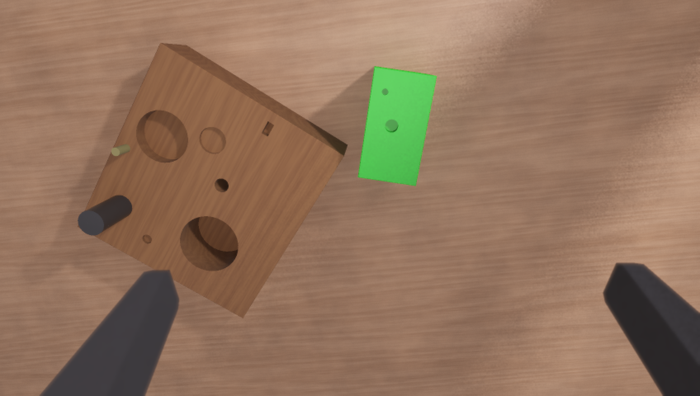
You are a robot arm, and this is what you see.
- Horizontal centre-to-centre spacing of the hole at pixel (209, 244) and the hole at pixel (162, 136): 99 mm
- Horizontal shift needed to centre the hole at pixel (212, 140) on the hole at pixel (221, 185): 38 mm
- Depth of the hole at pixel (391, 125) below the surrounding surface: 7 mm
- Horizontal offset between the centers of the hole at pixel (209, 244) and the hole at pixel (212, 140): 93 mm
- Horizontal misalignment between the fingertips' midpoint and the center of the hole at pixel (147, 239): 227 mm
